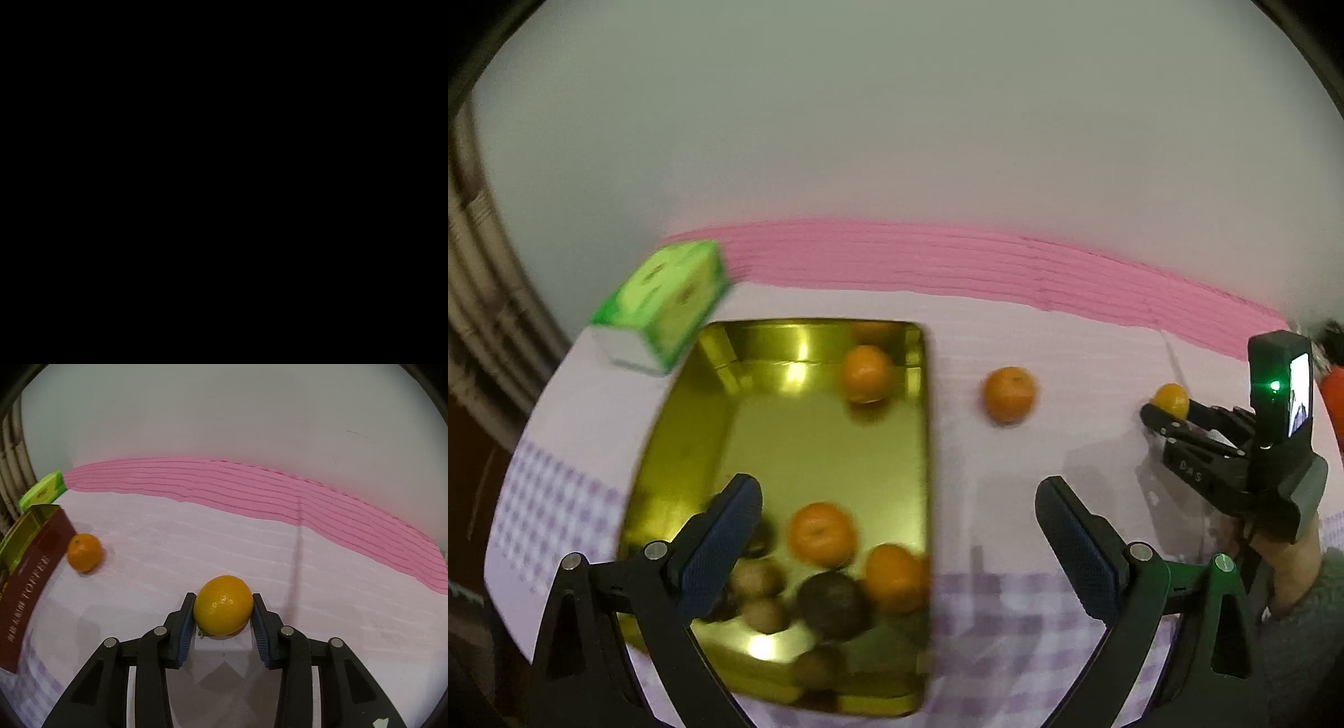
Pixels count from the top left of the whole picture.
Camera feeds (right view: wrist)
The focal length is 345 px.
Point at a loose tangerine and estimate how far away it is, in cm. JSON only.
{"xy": [1010, 394], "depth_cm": 22.2}
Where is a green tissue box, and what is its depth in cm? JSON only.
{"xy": [663, 306], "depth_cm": 24.3}
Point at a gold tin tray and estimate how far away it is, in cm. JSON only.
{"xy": [684, 426], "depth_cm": 20.9}
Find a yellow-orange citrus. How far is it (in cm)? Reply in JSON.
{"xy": [1171, 399], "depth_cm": 21.6}
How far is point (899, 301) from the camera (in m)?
0.32
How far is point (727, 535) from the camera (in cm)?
7.9
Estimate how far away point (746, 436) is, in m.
0.23
